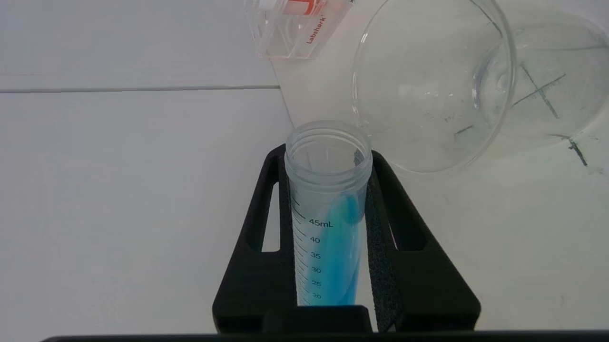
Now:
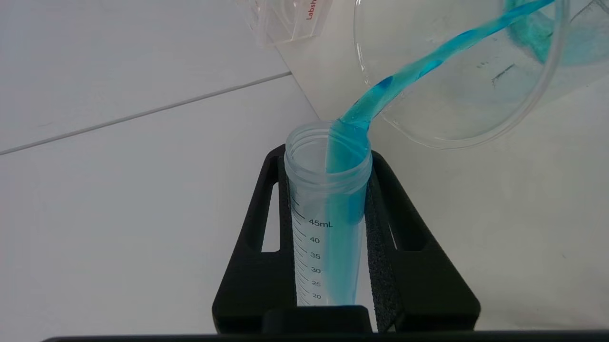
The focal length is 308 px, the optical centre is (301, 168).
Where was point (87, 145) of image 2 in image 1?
[61, 107]
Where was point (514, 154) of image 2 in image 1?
[461, 200]
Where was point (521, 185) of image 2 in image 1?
[461, 228]
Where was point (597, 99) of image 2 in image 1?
[529, 167]
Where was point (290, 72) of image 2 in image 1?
[278, 86]
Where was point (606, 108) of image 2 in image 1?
[534, 175]
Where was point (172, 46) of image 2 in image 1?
[171, 33]
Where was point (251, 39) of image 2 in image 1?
[248, 46]
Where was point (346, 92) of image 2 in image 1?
[327, 116]
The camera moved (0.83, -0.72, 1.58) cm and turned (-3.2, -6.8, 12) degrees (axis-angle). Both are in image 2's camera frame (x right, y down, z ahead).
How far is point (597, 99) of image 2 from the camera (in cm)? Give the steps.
Match in image 1: (529, 167)
Lens distortion: small
With the camera's turn undone = (529, 167) rotated by (3.2, 6.8, -12) degrees = (585, 92)
Disparity in x = 585 - 597 = -12 px
Pixels from centre = 585 - 301 = 284 px
Depth = (focal length * move right - pixels from centre * move ahead) / disparity = (308 * 0.83 - 284 * 1.58) / (-12) = (255.64 - 448.72) / (-12) = -193.08 / (-12) = 16.1 cm
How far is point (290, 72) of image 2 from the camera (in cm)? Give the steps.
Match in image 1: (278, 86)
Lens distortion: small
With the camera's turn undone = (278, 86) rotated by (3.2, 6.8, -12) degrees = (296, 71)
Disparity in x = 296 - 290 = 6 px, too small to triangulate
Depth ≈ 43.9 cm
